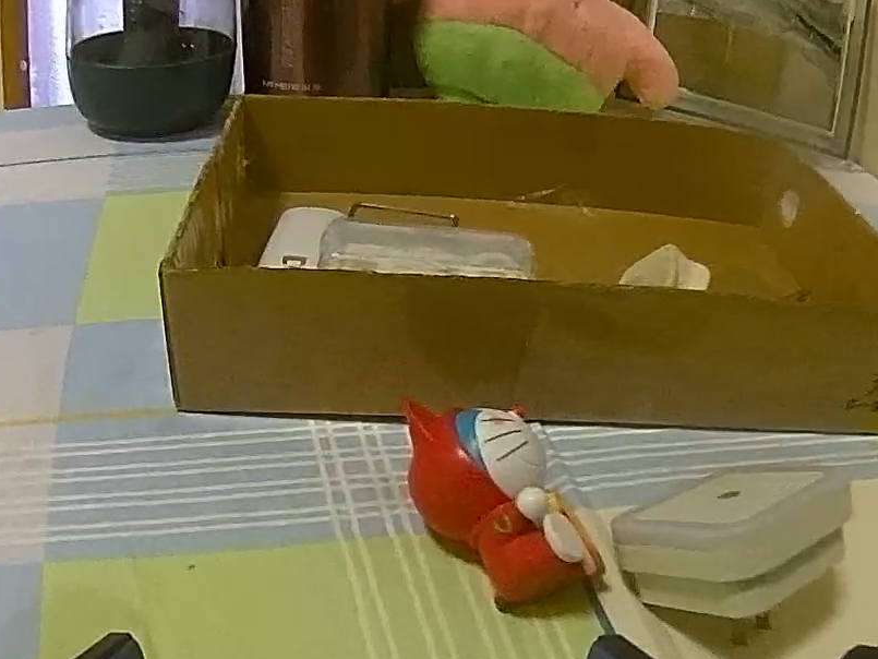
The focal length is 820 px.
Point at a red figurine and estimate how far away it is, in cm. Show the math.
Pixel: (477, 476)
Edge pixels: (448, 412), (538, 599)
Apparent span = sqrt((538 - 448)**2 + (599 - 412)**2) = 208 px
Physical span ~ 6.4 cm
Distance from the camera = focal length * physical span / apparent span = 820 * 6.4 / 208 = 25.2 cm
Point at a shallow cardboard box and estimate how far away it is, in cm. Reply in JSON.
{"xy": [816, 327], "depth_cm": 28.3}
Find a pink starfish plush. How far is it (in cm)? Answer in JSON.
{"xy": [519, 23], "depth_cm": 50.8}
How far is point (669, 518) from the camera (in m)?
0.233
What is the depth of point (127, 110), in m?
0.516
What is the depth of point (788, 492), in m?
0.216
